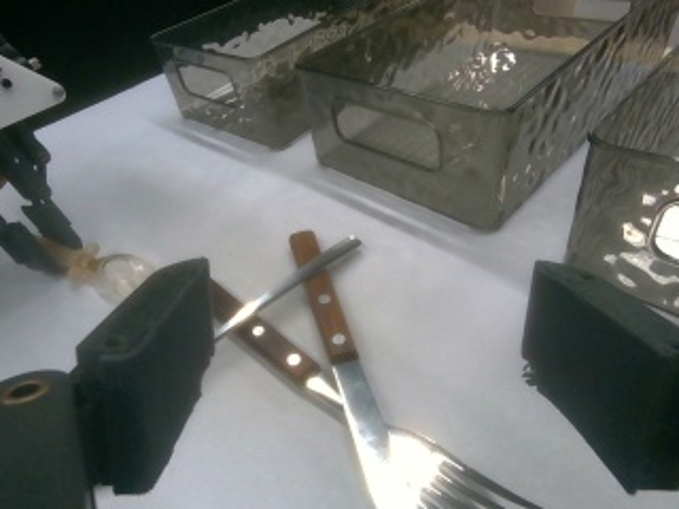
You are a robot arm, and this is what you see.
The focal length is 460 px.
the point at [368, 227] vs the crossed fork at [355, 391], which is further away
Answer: point at [368, 227]
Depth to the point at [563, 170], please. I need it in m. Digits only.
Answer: 0.304
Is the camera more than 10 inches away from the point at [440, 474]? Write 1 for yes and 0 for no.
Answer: 0
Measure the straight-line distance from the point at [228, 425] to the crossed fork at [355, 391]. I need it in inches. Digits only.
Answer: 2.3
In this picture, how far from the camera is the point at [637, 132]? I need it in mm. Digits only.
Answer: 243
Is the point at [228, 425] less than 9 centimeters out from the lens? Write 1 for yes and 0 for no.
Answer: 0
